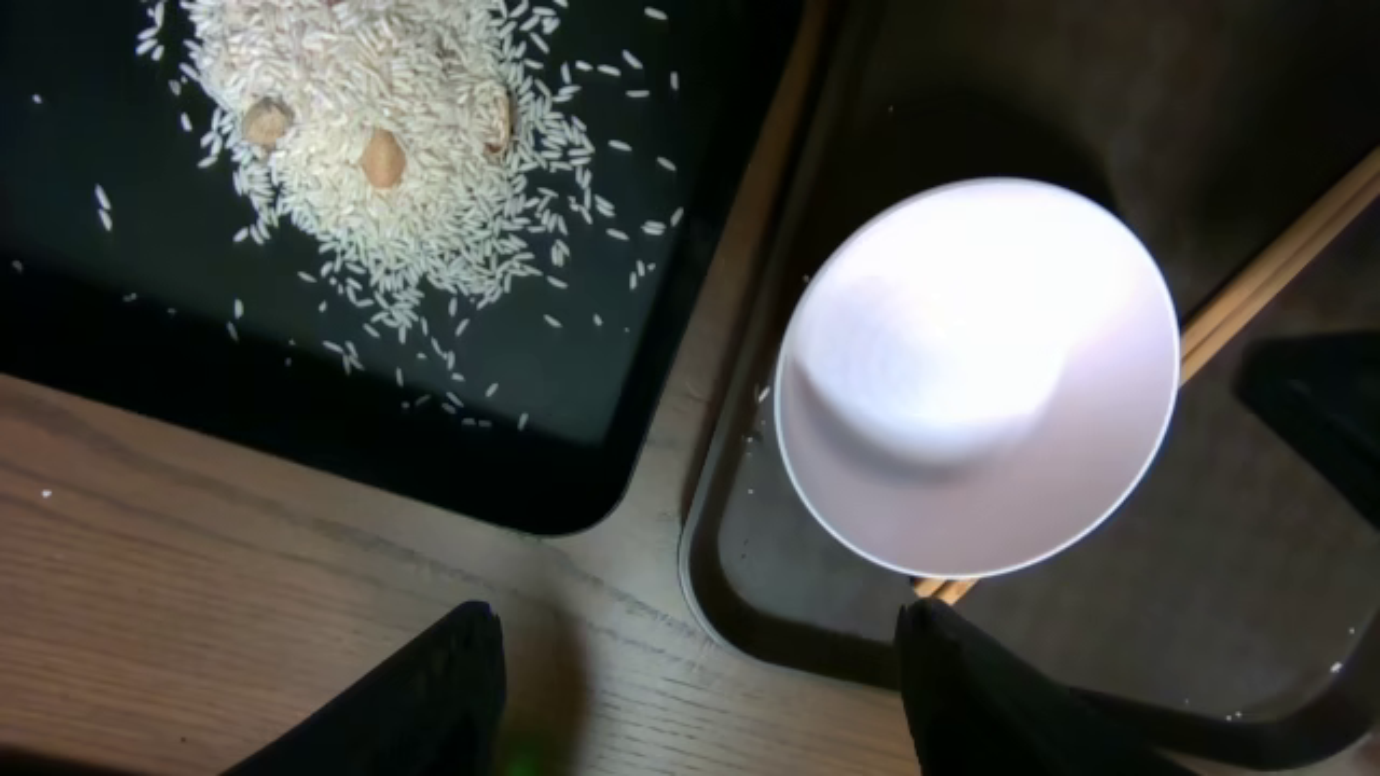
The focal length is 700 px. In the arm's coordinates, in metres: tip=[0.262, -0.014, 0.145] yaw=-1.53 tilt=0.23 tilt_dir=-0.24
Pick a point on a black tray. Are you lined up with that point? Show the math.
Black tray: at (152, 358)
Where the gripper would land: (665, 396)
Gap right in the image ≈ -0.172 m
Gap up in the image ≈ 0.008 m
Image right, in the arm's axes = (cos(yaw), sin(yaw)) = (cos(-1.53), sin(-1.53)) = (0.041, -0.999)
Image up, in the arm's axes = (-sin(yaw), cos(yaw)) = (0.999, 0.041)
Move = gap right × image right + gap up × image up = -0.172 × (0.041, -0.999) + 0.008 × (0.999, 0.041) = (0.001, 0.172) m
Goal = tip + move = (0.262, -0.014) + (0.001, 0.172) = (0.263, 0.158) m
Length of the move = √(0.001² + 0.172²) = 0.172 m
Lined up (within 0.02 m)? 0.172 ≥ 0.02, so no
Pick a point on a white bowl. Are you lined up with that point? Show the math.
White bowl: at (975, 391)
Where the gripper would land: (665, 396)
Gap right in the image ≈ 0.108 m
Gap up in the image ≈ -0.001 m
Image right, in the arm's axes = (cos(yaw), sin(yaw)) = (cos(-1.53), sin(-1.53)) = (0.041, -0.999)
Image up, in the arm's axes = (-sin(yaw), cos(yaw)) = (0.999, 0.041)
Move = gap right × image right + gap up × image up = 0.108 × (0.041, -0.999) + (-0.001) × (0.999, 0.041) = (0.003, -0.108) m
Goal = tip + move = (0.262, -0.014) + (0.003, -0.108) = (0.265, -0.122) m
Length of the move = √(0.003² + (-0.108)²) = 0.108 m
Lined up (within 0.02 m)? 0.108 ≥ 0.02, so no
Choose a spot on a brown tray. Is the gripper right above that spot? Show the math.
Brown tray: at (1195, 615)
Where the gripper would land: (665, 396)
Gap right in the image ≈ 0.215 m
Gap up in the image ≈ -0.098 m
Image right, in the arm's axes = (cos(yaw), sin(yaw)) = (cos(-1.53), sin(-1.53)) = (0.041, -0.999)
Image up, in the arm's axes = (-sin(yaw), cos(yaw)) = (0.999, 0.041)
Move = gap right × image right + gap up × image up = 0.215 × (0.041, -0.999) + (-0.098) × (0.999, 0.041) = (-0.089, -0.219) m
Goal = tip + move = (0.262, -0.014) + (-0.089, -0.219) = (0.173, -0.233) m
Length of the move = √((-0.089)² + (-0.219)²) = 0.236 m
Lined up (within 0.02 m)? 0.236 ≥ 0.02, so no
